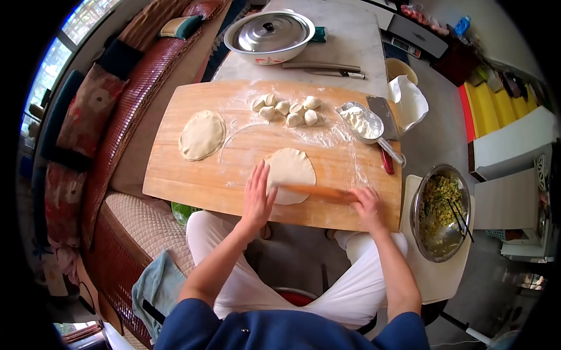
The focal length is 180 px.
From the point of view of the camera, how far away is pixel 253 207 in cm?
42.2

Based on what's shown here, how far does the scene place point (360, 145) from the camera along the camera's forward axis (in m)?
0.540

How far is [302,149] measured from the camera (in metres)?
0.542

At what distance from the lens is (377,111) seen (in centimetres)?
55.5

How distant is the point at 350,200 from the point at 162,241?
0.728 metres

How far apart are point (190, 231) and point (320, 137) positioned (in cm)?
49.1

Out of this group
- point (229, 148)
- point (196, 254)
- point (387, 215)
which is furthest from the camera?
point (229, 148)

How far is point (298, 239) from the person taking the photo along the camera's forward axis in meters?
0.923

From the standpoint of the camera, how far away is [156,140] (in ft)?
1.883

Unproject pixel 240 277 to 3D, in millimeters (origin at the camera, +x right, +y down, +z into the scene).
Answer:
(-139, 262, 435)

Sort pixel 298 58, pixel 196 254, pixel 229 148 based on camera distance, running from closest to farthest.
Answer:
pixel 196 254 → pixel 229 148 → pixel 298 58

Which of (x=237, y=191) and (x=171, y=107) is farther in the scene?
(x=171, y=107)

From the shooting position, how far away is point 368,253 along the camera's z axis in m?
0.490

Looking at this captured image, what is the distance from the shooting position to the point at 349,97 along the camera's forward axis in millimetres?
578

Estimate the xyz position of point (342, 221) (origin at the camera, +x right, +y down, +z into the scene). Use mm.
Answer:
(153, 112, 501)

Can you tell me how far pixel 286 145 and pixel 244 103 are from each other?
9.09 inches

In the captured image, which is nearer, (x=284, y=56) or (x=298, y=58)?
(x=284, y=56)

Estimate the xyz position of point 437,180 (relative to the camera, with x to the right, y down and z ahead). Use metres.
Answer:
(0.534, -0.010, 0.490)

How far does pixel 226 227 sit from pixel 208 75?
3.335 ft

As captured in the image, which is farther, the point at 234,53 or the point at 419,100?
the point at 234,53

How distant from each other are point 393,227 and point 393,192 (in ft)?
0.366

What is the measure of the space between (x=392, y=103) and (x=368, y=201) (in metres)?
0.429

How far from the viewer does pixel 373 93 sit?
1.944ft
